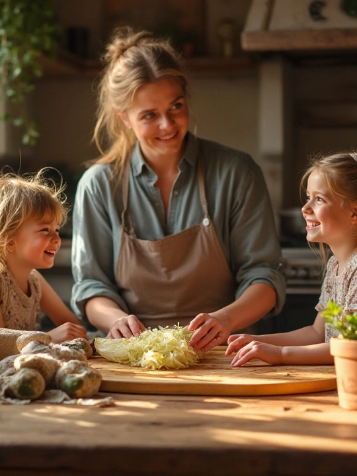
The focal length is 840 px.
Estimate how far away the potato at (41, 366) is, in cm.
149.8
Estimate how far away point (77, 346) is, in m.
1.721
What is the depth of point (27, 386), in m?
1.443
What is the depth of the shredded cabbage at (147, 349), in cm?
176.3
